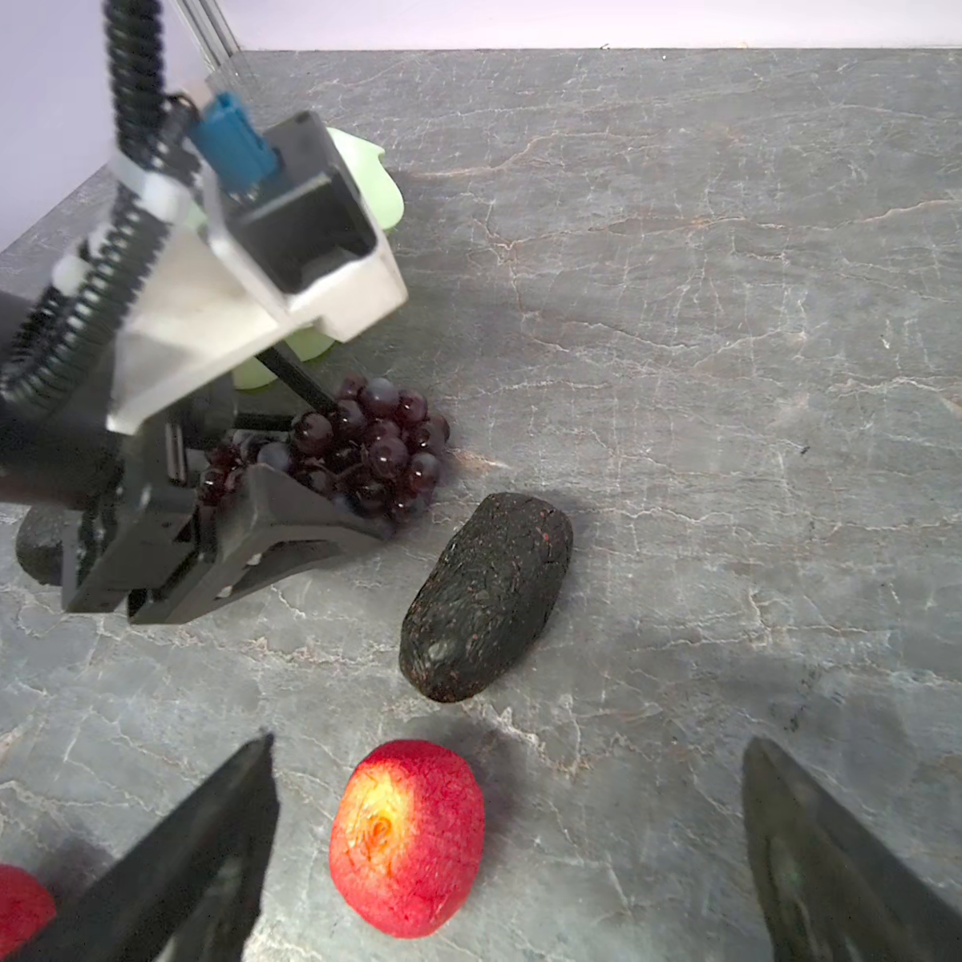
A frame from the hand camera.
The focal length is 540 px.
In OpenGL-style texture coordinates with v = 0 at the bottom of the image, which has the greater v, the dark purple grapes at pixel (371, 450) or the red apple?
The dark purple grapes

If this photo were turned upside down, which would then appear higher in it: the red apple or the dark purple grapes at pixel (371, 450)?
The red apple

